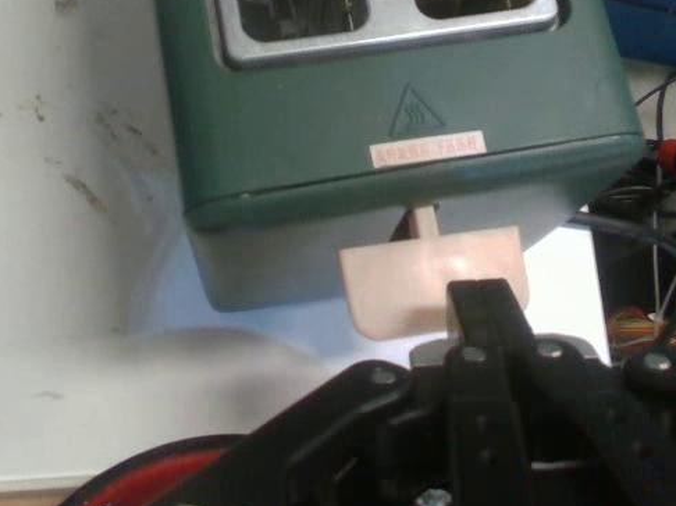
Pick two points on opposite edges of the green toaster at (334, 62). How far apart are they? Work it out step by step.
Real size ≈ 12.1 cm
Edge pixels: (168, 86), (607, 24)
Size in the image = √((607 − 168)² + (86 − 24)²) = 443 px
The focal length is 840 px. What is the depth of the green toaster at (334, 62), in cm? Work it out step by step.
Distance = focal length × real size / size in the image = 840 × 12.1 / 443 = 22.9 cm
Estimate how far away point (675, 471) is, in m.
0.10
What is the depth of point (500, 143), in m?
0.22
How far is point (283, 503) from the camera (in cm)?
10.6
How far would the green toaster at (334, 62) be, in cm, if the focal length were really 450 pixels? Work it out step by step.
Distance = focal length × real size / size in the image = 450 × 12.1 / 443 = 12.3 cm
